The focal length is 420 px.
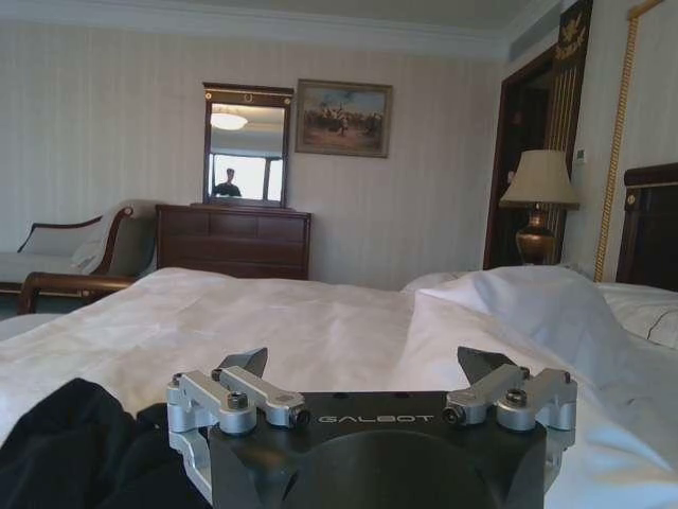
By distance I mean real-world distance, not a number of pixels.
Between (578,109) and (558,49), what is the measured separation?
1.631 feet

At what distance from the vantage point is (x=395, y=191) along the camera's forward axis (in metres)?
3.633

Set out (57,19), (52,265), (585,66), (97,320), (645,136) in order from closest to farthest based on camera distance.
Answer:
(97,320)
(645,136)
(585,66)
(52,265)
(57,19)

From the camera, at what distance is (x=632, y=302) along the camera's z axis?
4.666ft

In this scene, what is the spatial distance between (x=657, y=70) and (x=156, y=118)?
3.373 m

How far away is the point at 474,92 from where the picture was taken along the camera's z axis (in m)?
3.571

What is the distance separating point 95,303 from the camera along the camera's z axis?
1164mm

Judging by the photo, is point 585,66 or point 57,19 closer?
point 585,66

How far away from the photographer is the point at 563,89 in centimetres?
259.1

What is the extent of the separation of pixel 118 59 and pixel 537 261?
3519 mm

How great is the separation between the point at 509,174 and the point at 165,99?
115.21 inches

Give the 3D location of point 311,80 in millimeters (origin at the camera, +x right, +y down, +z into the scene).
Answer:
(-237, -1497, 3477)

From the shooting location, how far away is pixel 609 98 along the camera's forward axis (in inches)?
85.82

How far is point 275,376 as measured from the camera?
0.726 meters

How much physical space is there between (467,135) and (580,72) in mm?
1208

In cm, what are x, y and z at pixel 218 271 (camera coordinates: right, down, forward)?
(-91.9, 9.2, 316.0)

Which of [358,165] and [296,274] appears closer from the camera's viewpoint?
[296,274]

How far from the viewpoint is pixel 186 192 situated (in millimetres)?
3537

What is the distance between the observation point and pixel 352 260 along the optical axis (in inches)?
144.96

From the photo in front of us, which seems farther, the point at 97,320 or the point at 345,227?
the point at 345,227

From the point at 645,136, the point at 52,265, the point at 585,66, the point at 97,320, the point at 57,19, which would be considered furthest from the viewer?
the point at 57,19

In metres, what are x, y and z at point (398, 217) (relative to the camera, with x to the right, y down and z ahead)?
(0.510, -0.365, 3.661)

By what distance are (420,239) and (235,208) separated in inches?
63.02
